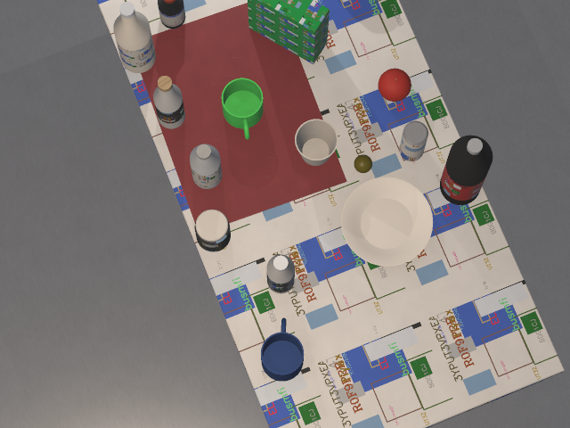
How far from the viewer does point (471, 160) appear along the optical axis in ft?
11.866

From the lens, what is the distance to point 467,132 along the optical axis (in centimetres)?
472.8

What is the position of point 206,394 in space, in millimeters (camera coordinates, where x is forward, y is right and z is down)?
(4562, -199, 455)

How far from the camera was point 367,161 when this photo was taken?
386.0 cm

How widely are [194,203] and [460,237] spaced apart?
0.572m

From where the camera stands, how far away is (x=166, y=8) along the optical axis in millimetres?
3869

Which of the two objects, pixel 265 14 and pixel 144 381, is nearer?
pixel 265 14

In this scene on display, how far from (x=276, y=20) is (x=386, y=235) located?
513 millimetres

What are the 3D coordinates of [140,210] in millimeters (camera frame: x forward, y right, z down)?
(4676, -374, -8)

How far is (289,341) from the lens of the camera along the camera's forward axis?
12.473 feet

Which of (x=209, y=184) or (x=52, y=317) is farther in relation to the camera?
(x=52, y=317)

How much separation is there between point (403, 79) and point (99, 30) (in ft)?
3.929

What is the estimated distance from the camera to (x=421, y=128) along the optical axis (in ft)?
12.396

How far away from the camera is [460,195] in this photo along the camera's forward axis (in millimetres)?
3802

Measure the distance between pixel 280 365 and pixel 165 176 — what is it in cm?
104.2

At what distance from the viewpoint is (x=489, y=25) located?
479.8cm

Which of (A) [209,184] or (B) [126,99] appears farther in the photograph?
(B) [126,99]
